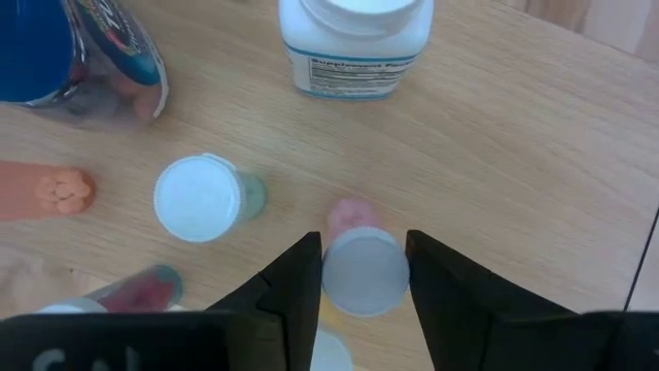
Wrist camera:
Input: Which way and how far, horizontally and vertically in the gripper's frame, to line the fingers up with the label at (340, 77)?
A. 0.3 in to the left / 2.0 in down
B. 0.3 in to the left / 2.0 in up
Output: B
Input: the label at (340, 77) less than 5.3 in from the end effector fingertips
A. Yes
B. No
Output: A
